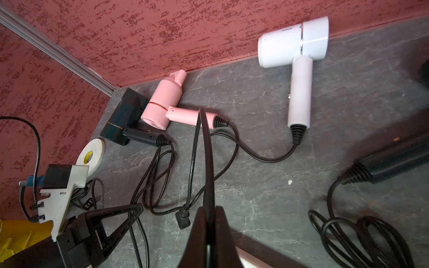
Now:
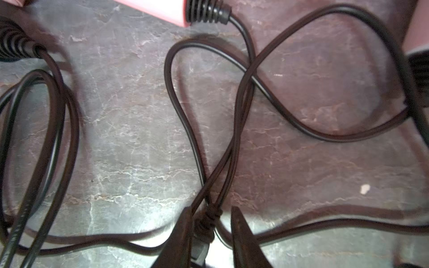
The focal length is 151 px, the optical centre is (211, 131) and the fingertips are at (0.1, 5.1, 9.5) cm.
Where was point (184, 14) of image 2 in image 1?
[213, 125]
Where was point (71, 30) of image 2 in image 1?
[178, 135]
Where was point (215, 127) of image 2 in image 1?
[225, 162]
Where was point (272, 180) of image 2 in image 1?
[249, 181]
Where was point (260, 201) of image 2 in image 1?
[245, 191]
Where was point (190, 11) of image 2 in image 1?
[214, 124]
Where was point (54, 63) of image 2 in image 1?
[173, 145]
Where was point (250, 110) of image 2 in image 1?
[237, 154]
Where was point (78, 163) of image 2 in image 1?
[176, 181]
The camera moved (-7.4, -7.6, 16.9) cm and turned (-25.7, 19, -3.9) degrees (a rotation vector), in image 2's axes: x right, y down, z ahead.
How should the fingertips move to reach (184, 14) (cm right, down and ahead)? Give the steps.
In image 1: (213, 125)
Lens distortion: small, but non-square pixels can throw off triangulation
Estimated depth ≈ 10.1 cm
Right of the camera ≈ -1.8 cm
Down from the camera ≈ -7.3 cm
Offset = (right, down, depth) - fingertips = (-1.8, -7.3, 10.1) - (0.1, 5.1, 9.5) = (-1.9, -12.4, 0.6) cm
Is that point where the fingertips would close? no
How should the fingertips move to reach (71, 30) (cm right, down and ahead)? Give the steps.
In image 1: (178, 135)
Lens distortion: small
With the camera's turn undone = (178, 135) rotated by (25.7, -19, 3.9) degrees = (113, 52)
Disparity in x = 113 - 71 = 42 px
Pixels from centre = 113 - 211 = -98 px
Depth = (focal length × move right - pixels from centre × move ahead) / disparity = (151 × (-7.4) - (-98) × 16.9) / 42 = (-1117.4 - (-1656.2)) / 42 = 538.8 / 42 = 12.8 cm
Right of the camera ≈ -12.0 cm
Down from the camera ≈ -8.0 cm
Offset = (right, down, depth) - fingertips = (-12.0, -8.0, 12.8) - (0.1, 5.1, 9.5) = (-12.1, -13.1, 3.3) cm
Is that point where the fingertips would close? no
